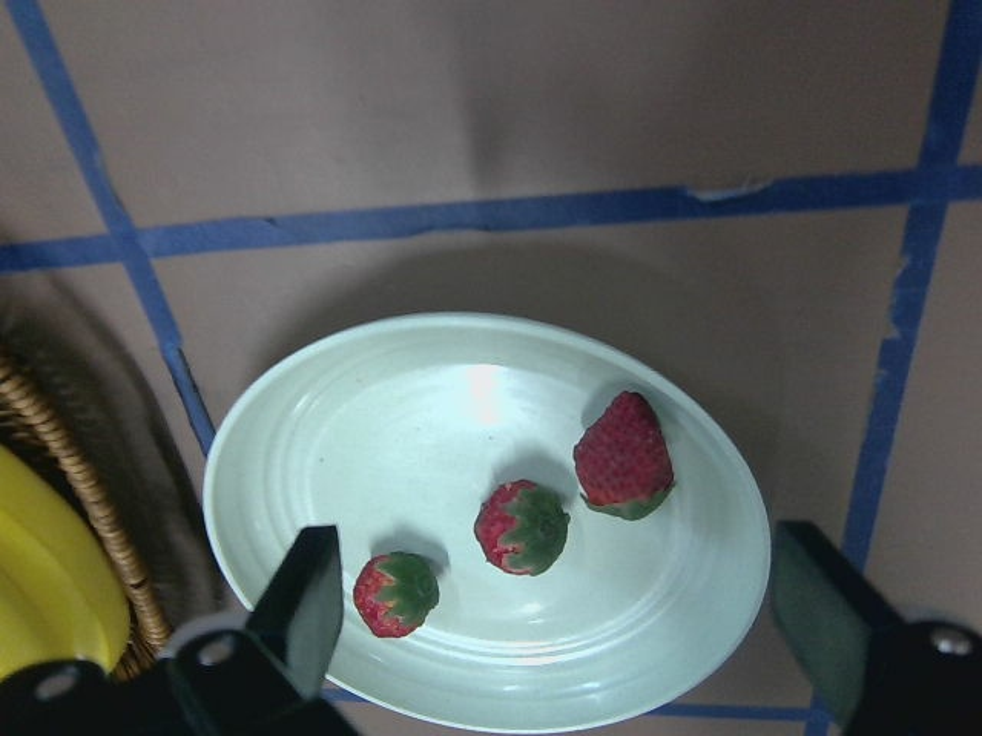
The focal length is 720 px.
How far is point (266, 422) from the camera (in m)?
0.239
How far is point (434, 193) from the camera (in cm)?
20.7
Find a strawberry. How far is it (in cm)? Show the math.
Pixel: (622, 460)
Opposite edges: (605, 410), (639, 517)
Size in the image = √((639 - 605)² + (517 - 410)²) = 112 px
Actual size ≈ 3.3 cm
Distance from the camera = focal length · actual size / size in the image = 720 · 3.3 / 112 = 21.2 cm
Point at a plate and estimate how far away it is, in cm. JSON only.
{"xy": [387, 428], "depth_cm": 24.9}
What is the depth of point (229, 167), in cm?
21.0
